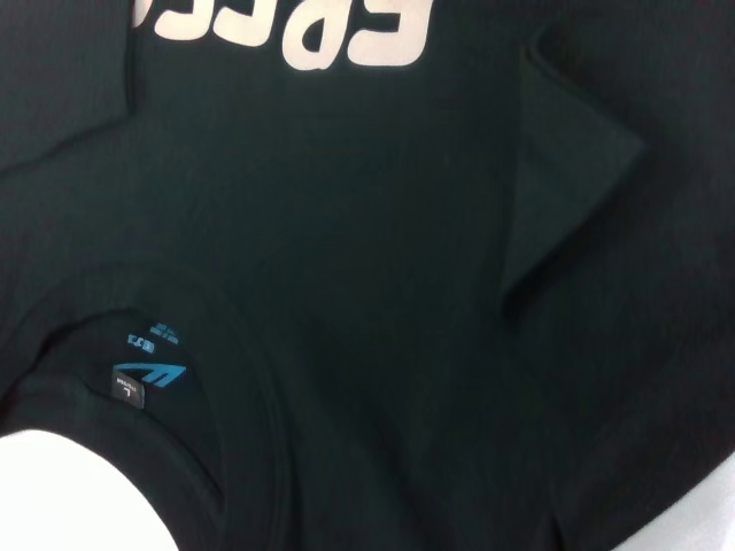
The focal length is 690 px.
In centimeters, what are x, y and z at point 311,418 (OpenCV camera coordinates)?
(-2.2, 5.1, 25.0)

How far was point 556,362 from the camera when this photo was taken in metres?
0.214

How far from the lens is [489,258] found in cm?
23.1

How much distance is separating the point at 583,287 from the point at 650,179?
38 millimetres

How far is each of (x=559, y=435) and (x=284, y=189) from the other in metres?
0.143

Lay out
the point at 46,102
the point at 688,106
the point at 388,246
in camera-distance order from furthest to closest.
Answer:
1. the point at 46,102
2. the point at 388,246
3. the point at 688,106

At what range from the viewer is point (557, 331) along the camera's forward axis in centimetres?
21.5

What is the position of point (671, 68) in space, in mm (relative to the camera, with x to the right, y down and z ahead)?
(90, -64, 213)

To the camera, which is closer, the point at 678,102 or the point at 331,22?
the point at 678,102

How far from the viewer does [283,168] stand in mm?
283

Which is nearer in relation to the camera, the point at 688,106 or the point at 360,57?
the point at 688,106

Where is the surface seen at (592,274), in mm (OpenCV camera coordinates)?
(66, -1, 213)

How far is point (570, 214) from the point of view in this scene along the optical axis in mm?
211

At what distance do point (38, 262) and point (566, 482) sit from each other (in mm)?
268

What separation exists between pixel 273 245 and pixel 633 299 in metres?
0.137

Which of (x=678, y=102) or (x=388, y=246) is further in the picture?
(x=388, y=246)

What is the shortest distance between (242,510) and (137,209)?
0.477 ft

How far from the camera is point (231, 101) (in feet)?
1.002

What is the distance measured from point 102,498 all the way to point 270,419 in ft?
0.288

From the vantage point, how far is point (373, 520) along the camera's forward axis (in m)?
0.230

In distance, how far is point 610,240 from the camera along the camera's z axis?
0.695ft

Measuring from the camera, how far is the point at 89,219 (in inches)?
13.09

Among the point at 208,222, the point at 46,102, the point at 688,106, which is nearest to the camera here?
the point at 688,106
